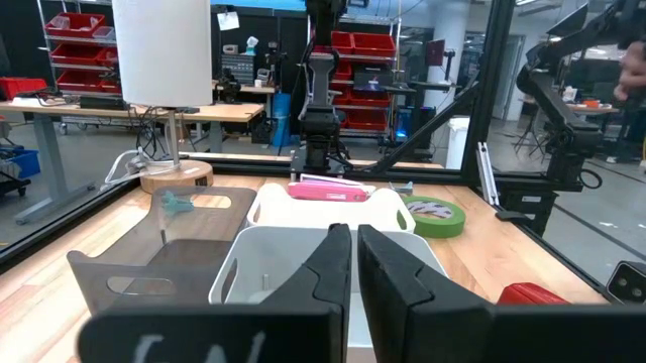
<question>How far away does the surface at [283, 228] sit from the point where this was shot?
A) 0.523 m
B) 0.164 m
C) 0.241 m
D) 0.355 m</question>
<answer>D</answer>
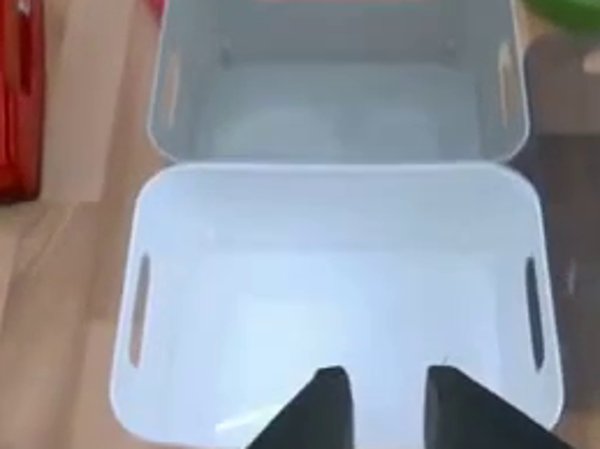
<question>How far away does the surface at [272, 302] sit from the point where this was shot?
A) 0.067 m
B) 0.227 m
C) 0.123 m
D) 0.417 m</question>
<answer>D</answer>
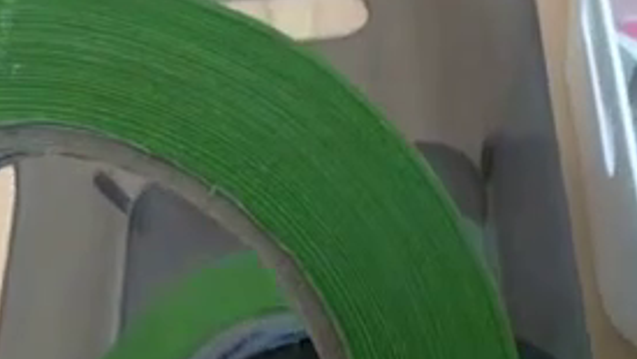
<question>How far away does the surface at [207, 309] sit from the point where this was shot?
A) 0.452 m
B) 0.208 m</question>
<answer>B</answer>
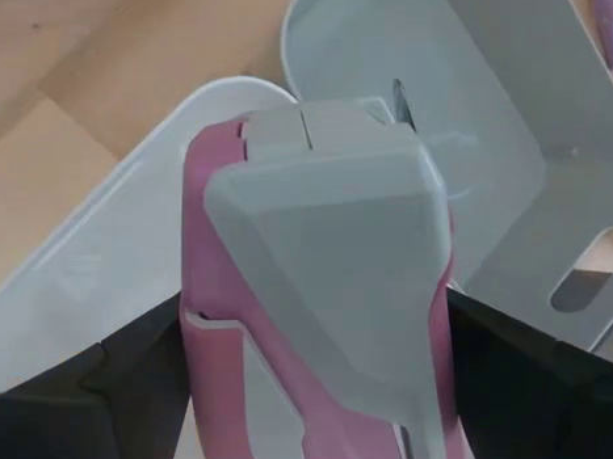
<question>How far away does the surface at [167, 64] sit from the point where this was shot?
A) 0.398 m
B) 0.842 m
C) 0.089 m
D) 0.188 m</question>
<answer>D</answer>
